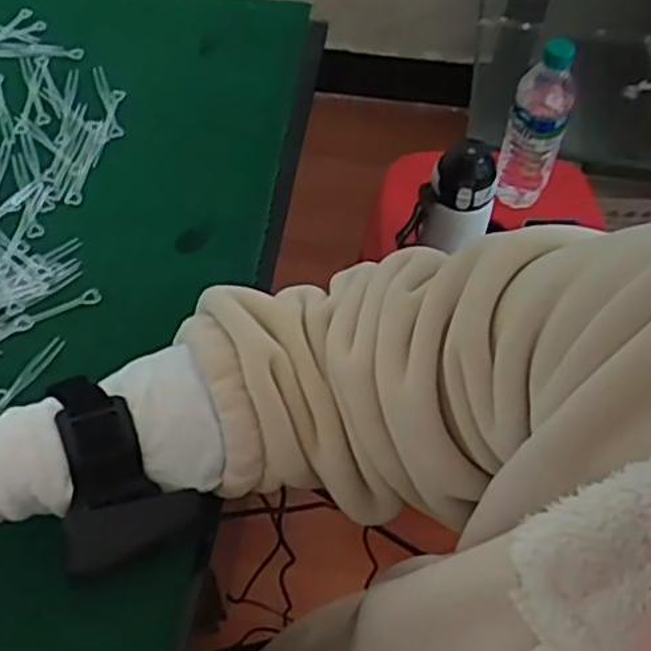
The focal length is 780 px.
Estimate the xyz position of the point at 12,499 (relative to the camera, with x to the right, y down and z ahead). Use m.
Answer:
(-0.150, 0.083, 0.374)

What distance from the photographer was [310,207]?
5.173 feet

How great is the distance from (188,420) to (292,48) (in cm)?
43.7

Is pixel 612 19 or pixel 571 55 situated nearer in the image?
pixel 571 55

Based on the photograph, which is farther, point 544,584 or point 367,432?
point 367,432

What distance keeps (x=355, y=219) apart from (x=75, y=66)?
97.1 centimetres

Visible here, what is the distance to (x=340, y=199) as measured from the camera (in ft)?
5.12

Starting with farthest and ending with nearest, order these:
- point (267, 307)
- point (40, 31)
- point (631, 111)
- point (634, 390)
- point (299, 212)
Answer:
point (299, 212)
point (631, 111)
point (40, 31)
point (267, 307)
point (634, 390)

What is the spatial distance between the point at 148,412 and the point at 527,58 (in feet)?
3.64

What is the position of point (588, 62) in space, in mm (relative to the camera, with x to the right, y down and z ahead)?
(414, -414, 1227)

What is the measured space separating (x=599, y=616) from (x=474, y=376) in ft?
0.53

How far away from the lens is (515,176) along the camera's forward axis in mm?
946

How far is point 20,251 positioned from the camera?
0.54 m

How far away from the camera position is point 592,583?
186mm

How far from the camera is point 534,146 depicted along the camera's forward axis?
88.3 centimetres

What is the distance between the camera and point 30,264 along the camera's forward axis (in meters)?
0.53

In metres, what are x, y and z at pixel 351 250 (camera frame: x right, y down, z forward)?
(0.054, -0.156, 1.618)

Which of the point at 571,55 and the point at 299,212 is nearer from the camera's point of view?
the point at 571,55

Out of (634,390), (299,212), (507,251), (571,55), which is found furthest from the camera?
(299,212)

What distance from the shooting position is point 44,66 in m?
0.64

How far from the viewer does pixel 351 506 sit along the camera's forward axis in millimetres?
432

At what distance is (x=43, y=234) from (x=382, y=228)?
27.57 inches

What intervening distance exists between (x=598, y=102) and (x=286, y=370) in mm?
894
